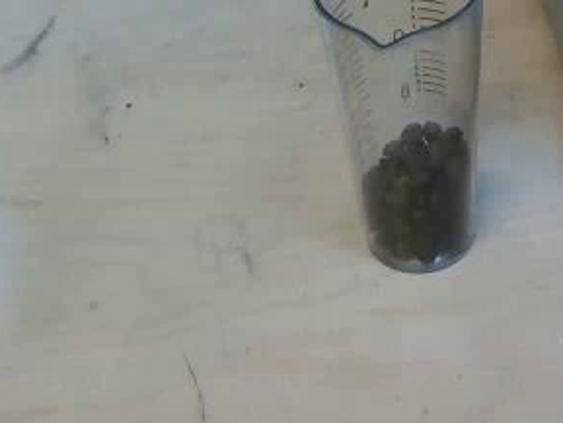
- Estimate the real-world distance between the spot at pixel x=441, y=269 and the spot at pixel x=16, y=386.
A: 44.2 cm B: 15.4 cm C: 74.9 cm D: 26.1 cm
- B
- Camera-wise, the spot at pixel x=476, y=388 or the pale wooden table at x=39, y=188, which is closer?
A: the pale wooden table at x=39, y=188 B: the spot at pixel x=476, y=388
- B
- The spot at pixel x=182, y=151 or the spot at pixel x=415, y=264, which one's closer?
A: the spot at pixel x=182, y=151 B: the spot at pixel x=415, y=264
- B
